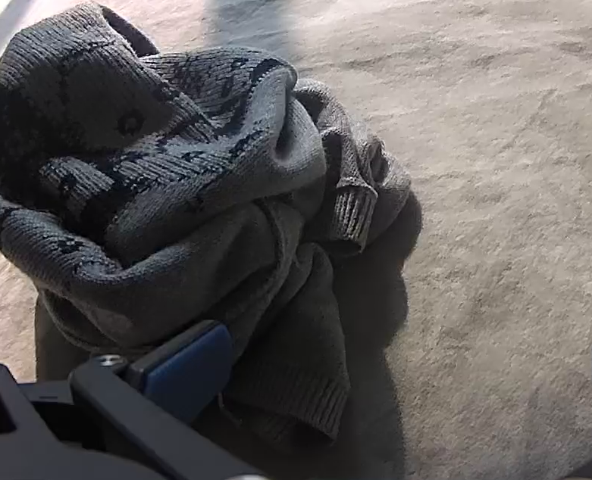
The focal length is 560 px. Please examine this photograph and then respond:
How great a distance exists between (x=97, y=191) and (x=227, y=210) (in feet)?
0.164

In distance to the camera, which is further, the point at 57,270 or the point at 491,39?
the point at 491,39

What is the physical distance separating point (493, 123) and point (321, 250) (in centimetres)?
13.1

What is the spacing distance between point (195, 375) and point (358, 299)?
13.3 cm

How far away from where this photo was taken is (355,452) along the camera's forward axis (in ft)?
0.654

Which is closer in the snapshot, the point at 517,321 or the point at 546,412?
the point at 546,412

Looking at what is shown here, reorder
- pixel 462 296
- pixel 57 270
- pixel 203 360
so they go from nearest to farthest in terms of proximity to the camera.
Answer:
1. pixel 203 360
2. pixel 57 270
3. pixel 462 296

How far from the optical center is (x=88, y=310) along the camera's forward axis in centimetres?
18.5

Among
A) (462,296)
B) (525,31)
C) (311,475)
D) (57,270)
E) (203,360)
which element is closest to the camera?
(203,360)

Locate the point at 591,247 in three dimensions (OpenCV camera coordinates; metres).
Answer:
(0.127, 0.005, 0.220)

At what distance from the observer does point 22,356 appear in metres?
0.276

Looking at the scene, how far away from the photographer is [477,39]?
0.335m

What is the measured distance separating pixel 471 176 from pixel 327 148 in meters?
0.082

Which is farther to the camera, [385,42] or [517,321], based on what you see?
[385,42]

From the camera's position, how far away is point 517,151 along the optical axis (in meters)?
0.269

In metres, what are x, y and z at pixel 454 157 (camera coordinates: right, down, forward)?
(0.081, -0.042, 0.279)

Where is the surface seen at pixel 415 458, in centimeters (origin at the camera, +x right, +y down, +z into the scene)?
(4.0, 8.0, 19.1)

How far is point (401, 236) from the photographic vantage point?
10.01 inches

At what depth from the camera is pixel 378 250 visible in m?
0.254

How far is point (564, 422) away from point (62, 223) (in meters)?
0.195

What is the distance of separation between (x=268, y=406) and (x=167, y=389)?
10.1cm

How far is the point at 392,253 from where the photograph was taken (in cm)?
25.0

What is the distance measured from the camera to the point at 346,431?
20.5cm
